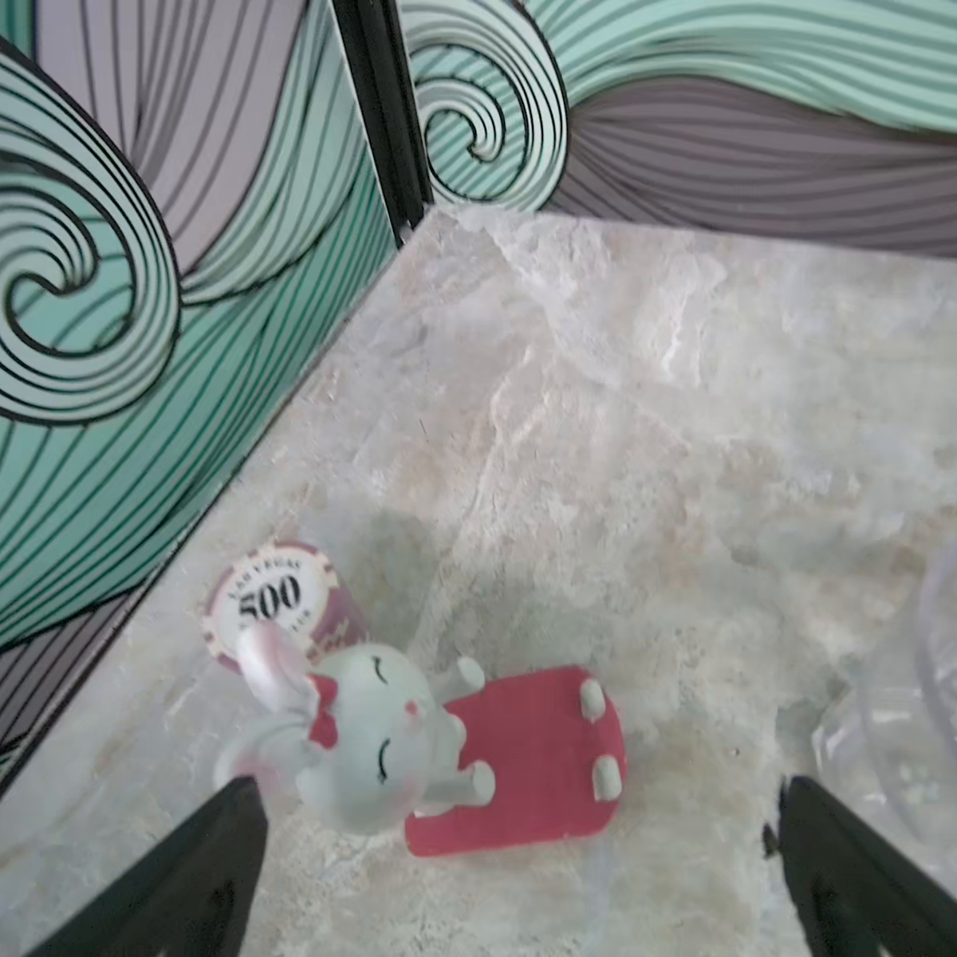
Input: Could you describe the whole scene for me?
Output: A small rabbit figurine with closed eyes lies on a mottled stone-look surface, next to a round item printed like a casino chip. A clear item sits at the right edge, and panels with swirling wave-like designs stand behind. Dark, blurry gripper fingers show at the bottom corners.
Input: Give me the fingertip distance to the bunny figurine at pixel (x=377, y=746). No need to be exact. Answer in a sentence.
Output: The distance separating the bunny figurine at pixel (x=377, y=746) from the fingertips is 5 cm.
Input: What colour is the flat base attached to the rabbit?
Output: Red.
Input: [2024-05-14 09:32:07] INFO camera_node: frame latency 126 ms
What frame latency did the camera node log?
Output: 126 ms.
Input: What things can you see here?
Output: A bunny figurine, a stack that looks like casino chips, a clear plastic or glass item and a patterned divider on a stone-look surface.
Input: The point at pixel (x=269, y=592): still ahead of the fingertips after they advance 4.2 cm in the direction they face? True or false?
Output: True.
